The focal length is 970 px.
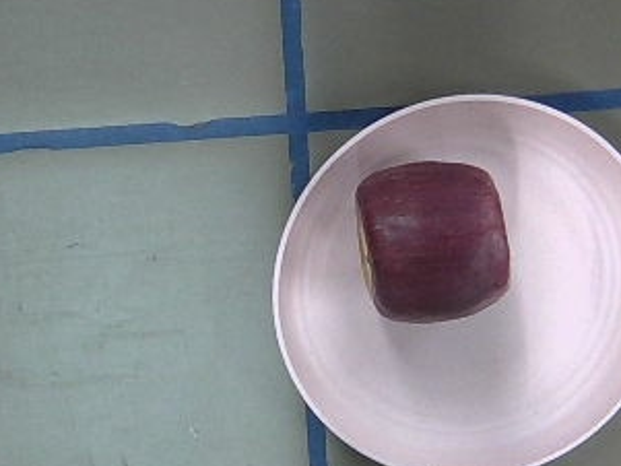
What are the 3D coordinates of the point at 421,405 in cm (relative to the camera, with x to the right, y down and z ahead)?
(5.9, 9.1, 50.9)

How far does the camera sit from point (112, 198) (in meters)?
0.491

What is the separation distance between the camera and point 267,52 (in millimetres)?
480

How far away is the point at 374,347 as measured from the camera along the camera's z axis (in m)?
0.503

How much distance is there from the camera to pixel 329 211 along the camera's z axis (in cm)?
48.1

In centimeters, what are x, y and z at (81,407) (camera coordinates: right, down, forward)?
(-12.3, 9.3, 51.1)

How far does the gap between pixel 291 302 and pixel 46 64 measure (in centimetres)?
16.9

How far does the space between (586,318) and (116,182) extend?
0.828ft

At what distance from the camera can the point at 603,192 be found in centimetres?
48.3

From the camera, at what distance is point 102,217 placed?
49.2 cm

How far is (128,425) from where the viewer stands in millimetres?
514

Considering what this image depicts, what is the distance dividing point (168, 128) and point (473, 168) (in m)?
0.153

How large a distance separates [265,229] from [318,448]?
0.124m

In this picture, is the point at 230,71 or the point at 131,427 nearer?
the point at 230,71

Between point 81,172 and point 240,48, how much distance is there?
0.332 ft

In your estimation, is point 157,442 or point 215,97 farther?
point 157,442

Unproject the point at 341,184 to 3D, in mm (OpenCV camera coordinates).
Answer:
(15, -24, 476)

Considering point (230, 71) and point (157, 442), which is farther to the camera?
point (157, 442)

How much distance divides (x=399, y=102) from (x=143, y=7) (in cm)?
13.4

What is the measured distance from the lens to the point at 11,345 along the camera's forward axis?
0.503 m

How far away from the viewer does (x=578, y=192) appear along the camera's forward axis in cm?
49.0
